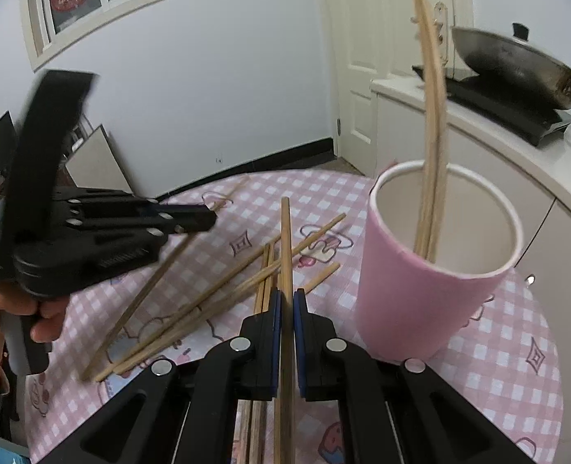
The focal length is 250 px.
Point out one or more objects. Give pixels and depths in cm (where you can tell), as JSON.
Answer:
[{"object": "pink checked tablecloth", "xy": [512, 335]}, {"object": "wok", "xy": [520, 67]}, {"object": "pink cup", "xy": [430, 285], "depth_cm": 8.3}, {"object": "white counter", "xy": [533, 162]}]

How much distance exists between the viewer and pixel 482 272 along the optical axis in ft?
0.363

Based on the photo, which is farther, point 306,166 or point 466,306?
point 306,166

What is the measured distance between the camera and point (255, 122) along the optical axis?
1.450m

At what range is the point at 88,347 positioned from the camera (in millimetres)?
179

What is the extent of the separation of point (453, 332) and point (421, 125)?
14.35 inches

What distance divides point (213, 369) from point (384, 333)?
10.5 centimetres

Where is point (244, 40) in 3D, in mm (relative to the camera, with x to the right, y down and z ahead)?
(-225, -1052, 1094)

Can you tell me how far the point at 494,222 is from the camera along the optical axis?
102mm

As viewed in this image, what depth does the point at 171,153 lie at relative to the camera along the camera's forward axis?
1.377 m

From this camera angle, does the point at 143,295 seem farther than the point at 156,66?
No

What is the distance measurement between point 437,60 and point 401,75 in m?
1.029

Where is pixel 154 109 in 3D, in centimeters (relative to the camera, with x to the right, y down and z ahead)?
(-73.5, -68.7, 117.1)

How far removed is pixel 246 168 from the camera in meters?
1.626

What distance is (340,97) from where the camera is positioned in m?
1.384

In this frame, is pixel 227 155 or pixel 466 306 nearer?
pixel 466 306

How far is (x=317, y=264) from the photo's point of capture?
0.726 feet

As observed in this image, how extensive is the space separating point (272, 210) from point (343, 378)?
0.229 meters
